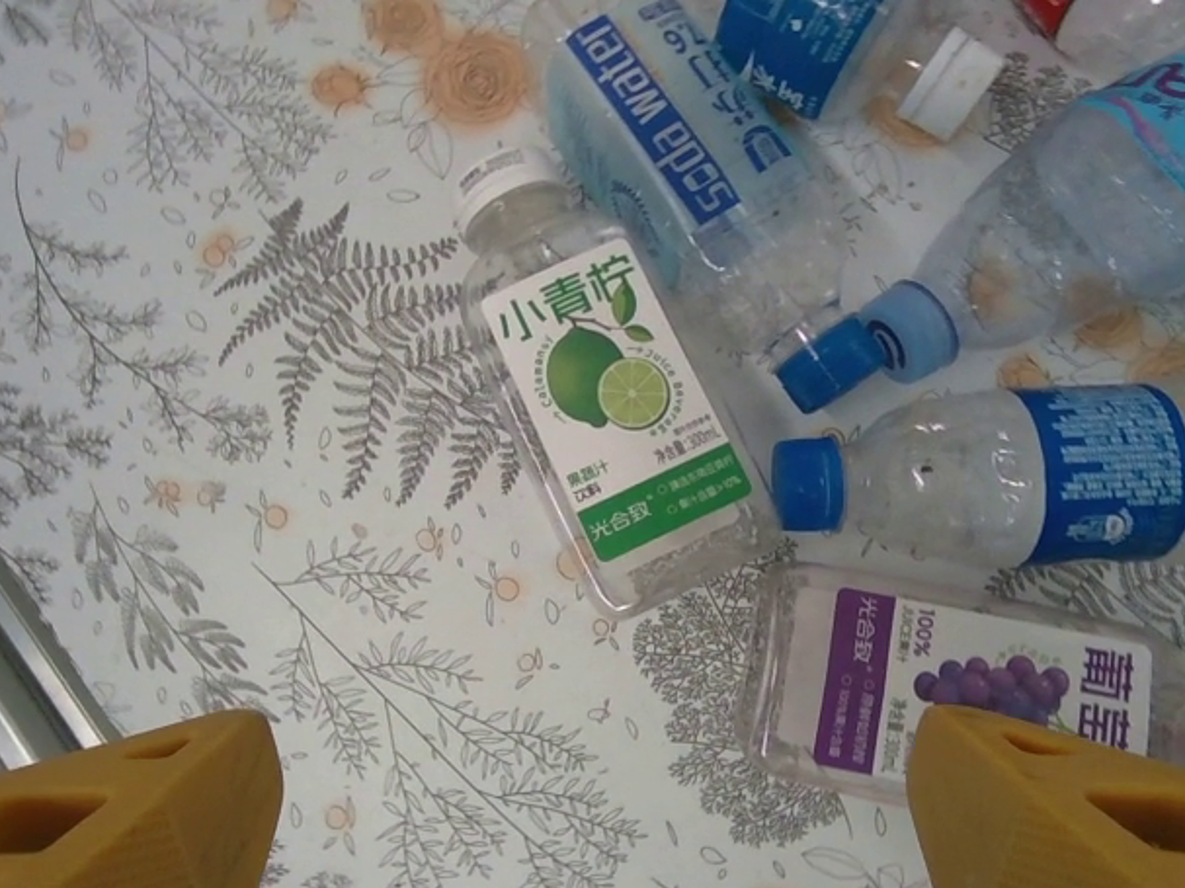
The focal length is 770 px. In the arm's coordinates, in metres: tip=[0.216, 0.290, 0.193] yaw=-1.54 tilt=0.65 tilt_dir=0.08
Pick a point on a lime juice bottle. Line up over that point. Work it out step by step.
Lime juice bottle: pixel (641, 467)
Spot straight below the gripper: (614, 660)
Error right in the image ≈ 0.010 m
Error up in the image ≈ 0.060 m
Image right, in the arm's axes = (cos(yaw), sin(yaw)) = (cos(-1.54), sin(-1.54)) = (0.031, -1.000)
Image up, in the arm's axes = (-sin(yaw), cos(yaw)) = (1.000, 0.031)
Move = error right × image right + error up × image up = 0.010 × (0.031, -1.000) + 0.060 × (1.000, 0.031) = (0.060, -0.008) m
Goal = tip + move = (0.216, 0.290) + (0.060, -0.008) = (0.276, 0.282) m
Distance to move = √(0.060² + (-0.008)²) = 0.061 m
Lined up to begin with (within 0.02 m)? 0.061 ≥ 0.02, so no
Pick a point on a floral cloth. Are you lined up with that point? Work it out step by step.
Floral cloth: pixel (250, 488)
Spot straight below the gripper: (614, 660)
Error right in the image ≈ -0.132 m
Error up in the image ≈ 0.062 m
Image right, in the arm's axes = (cos(yaw), sin(yaw)) = (cos(-1.54), sin(-1.54)) = (0.031, -1.000)
Image up, in the arm's axes = (-sin(yaw), cos(yaw)) = (1.000, 0.031)
Move = error right × image right + error up × image up = -0.132 × (0.031, -1.000) + 0.062 × (1.000, 0.031) = (0.058, 0.134) m
Goal = tip + move = (0.216, 0.290) + (0.058, 0.134) = (0.274, 0.424) m
Distance to move = √(0.058² + 0.134²) = 0.146 m
Lined up (within 0.02 m)? 0.146 ≥ 0.02, so no
